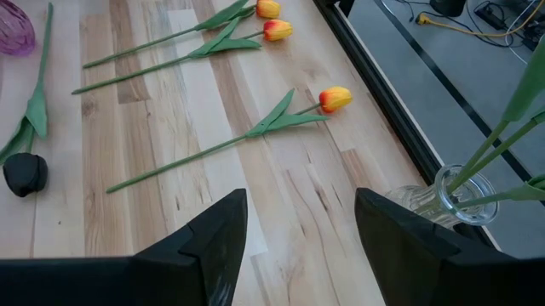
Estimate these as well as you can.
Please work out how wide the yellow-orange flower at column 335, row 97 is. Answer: Around 1.2 inches
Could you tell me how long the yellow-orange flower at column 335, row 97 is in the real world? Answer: Around 1.7 inches
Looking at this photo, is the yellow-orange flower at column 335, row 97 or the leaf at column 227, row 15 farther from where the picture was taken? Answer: The leaf
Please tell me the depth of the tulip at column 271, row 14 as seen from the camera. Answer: Around 18.7 inches
